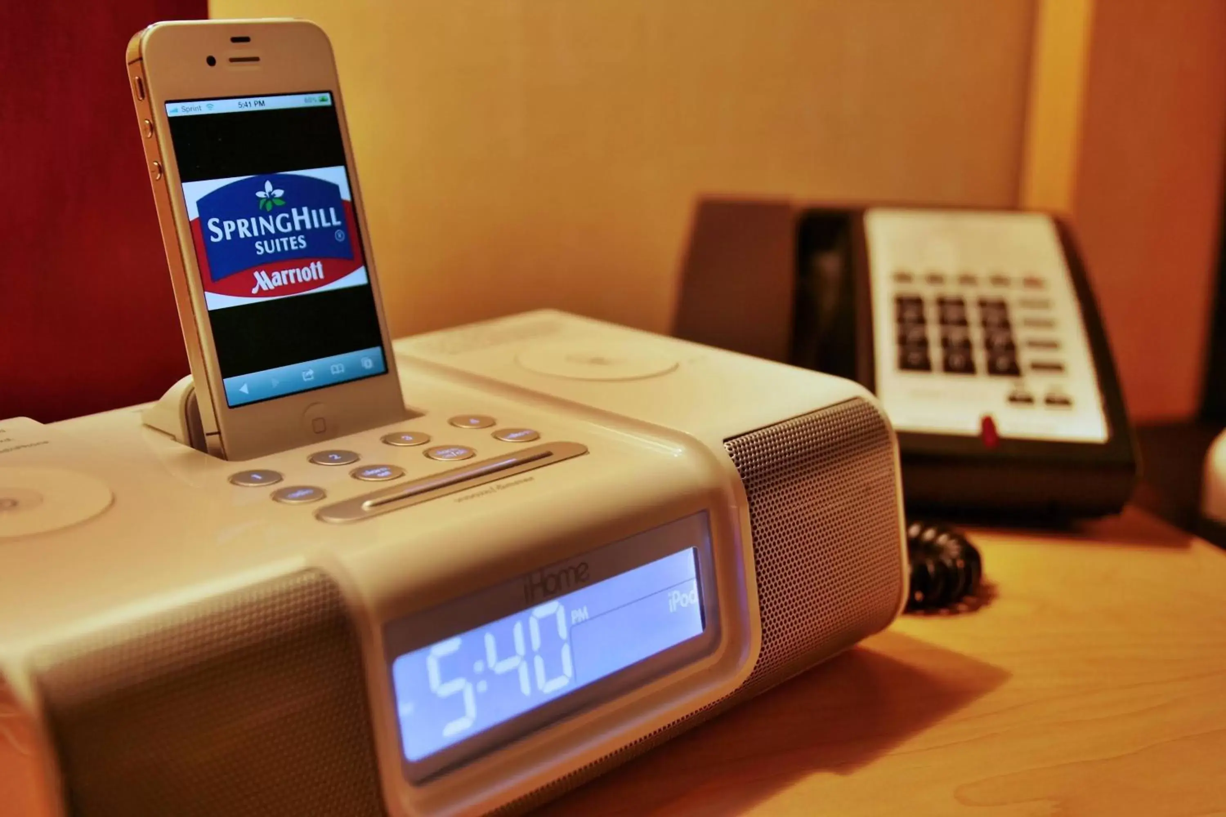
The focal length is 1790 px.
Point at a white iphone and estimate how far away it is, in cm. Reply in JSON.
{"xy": [264, 233], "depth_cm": 44.9}
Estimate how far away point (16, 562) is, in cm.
38.1
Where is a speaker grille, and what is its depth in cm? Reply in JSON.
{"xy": [820, 534], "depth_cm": 46.1}
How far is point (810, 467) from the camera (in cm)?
45.7
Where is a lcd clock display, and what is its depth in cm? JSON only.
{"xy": [543, 653], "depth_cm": 41.3}
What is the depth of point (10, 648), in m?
0.351
